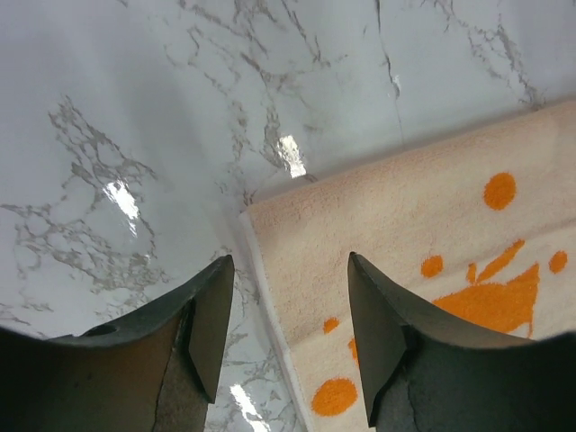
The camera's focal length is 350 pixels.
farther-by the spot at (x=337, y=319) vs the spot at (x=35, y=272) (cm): 6.1
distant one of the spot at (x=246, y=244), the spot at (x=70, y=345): spot at (x=246, y=244)
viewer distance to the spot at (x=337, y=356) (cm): 23.1
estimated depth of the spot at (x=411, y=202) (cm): 21.4
